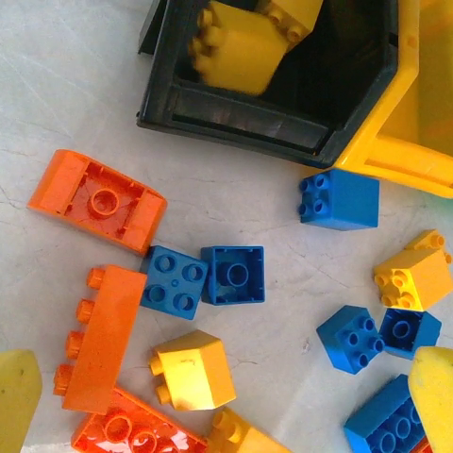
Toward the blue brick near (236, 274): must the blue lego near (341, 200) shift left or right in the frame?
Answer:
left
For the blue lego near (341, 200), the stationary target, which direction must the yellow lego near (192, 362) be moved horizontally in the image?
Answer:
right
Compared with the blue brick near (236, 274), is the blue lego near (341, 200) down or up in the picture?
Answer:
up
